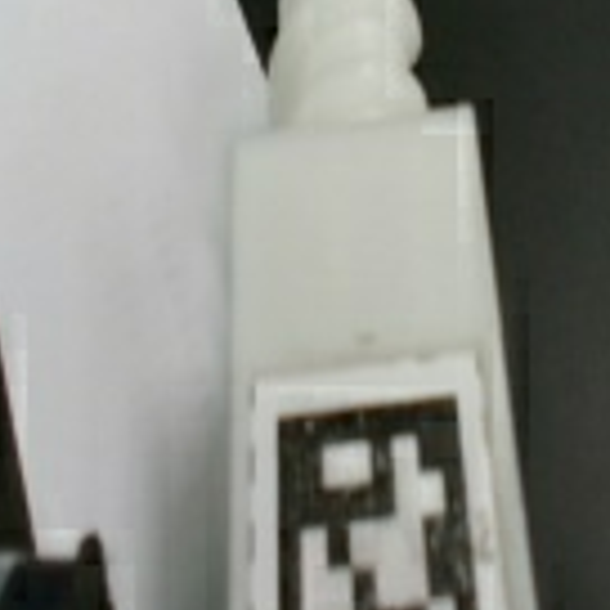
Tell me the distance between the camera and the leg block at x=374, y=280. Answer: approx. 83 mm
Which one is closer to the lens, the spot at pixel x=132, y=477 or the spot at pixel x=432, y=522, in this image? Answer: the spot at pixel x=432, y=522
How far from the camera would you say the spot at pixel x=204, y=562 is? Answer: approx. 104 mm
Check which of the spot at pixel x=293, y=459 and the spot at pixel x=2, y=379 is farther from the camera. Answer: the spot at pixel x=2, y=379
